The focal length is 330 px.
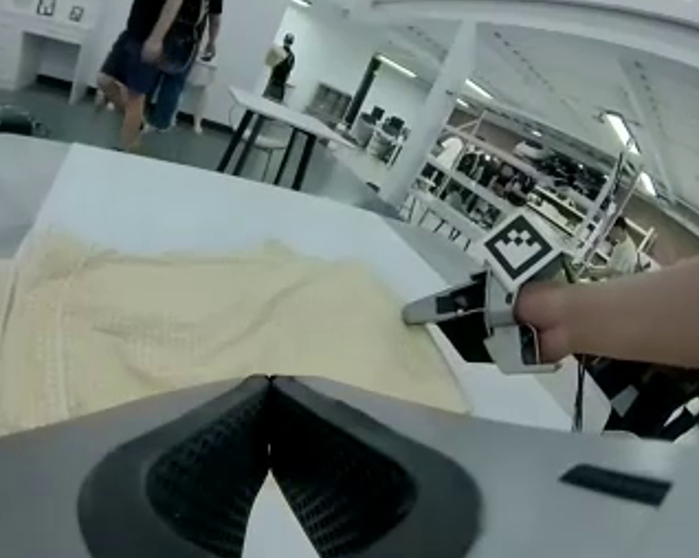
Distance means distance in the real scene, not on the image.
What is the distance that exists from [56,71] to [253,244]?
406.3cm

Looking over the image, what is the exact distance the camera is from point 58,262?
0.752ft

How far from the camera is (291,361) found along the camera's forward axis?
327 millimetres

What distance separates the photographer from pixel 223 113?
11.257ft

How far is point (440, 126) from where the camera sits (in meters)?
3.69

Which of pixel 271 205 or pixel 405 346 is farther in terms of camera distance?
pixel 271 205

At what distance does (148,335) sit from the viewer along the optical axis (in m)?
0.25

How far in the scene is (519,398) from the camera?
1.607ft

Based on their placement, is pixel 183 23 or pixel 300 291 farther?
pixel 183 23

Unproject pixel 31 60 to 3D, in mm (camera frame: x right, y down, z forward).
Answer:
(-3086, -2093, 1854)

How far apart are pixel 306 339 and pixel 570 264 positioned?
0.29 meters

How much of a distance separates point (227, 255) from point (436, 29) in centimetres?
512.4

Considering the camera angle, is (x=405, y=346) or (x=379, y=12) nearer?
(x=405, y=346)

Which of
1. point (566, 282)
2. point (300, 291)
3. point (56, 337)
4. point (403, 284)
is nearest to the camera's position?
point (56, 337)

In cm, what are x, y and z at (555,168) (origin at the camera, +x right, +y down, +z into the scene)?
(182.4, -87.8, 268.9)

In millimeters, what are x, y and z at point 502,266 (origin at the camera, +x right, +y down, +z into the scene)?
(157, -9, 343)

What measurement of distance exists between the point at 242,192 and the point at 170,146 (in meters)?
2.52

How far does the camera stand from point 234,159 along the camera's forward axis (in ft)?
9.25

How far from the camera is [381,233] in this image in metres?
0.77

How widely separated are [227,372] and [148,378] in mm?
68

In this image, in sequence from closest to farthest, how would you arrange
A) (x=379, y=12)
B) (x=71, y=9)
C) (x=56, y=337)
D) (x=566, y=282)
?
(x=56, y=337)
(x=566, y=282)
(x=71, y=9)
(x=379, y=12)

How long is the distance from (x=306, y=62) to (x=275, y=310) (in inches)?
255.01

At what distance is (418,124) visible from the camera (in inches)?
147.61
